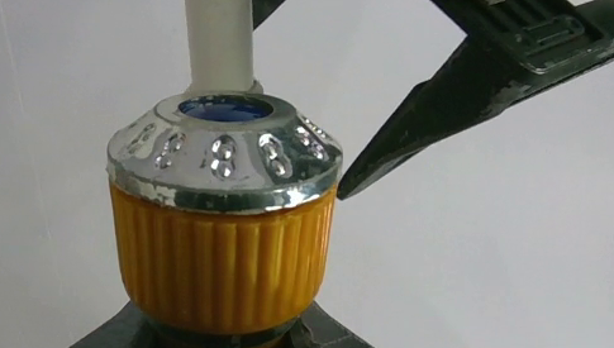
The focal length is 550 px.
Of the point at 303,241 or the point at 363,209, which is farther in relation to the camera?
the point at 363,209

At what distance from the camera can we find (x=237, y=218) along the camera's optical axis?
0.08m

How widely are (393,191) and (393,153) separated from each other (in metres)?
0.45

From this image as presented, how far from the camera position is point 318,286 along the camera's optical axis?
0.10 meters

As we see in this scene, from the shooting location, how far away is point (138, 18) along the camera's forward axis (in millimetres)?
527

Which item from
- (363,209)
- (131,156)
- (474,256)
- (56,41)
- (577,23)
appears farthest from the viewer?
(474,256)

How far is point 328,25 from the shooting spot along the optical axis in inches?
23.06

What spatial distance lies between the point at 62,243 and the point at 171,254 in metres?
0.50

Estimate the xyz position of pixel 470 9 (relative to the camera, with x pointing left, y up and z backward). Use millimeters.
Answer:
(-45, 46, -165)

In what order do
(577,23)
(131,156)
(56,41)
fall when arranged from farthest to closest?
(56,41)
(577,23)
(131,156)

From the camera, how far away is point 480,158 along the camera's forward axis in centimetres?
66.2

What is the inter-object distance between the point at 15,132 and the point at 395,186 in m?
0.40

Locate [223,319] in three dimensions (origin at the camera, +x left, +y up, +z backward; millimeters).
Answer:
(14, -24, -87)

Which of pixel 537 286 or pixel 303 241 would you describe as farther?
pixel 537 286

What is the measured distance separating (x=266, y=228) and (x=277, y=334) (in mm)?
24

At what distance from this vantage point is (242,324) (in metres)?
0.09

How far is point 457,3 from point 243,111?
0.303 ft

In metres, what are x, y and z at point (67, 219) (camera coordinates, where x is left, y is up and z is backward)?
(0.241, -0.045, -0.523)

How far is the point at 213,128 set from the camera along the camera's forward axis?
8.7 cm

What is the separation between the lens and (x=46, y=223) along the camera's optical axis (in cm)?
51.7

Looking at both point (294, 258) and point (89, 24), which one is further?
point (89, 24)

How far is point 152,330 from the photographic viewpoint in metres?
0.10

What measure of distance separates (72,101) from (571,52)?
1.497 ft
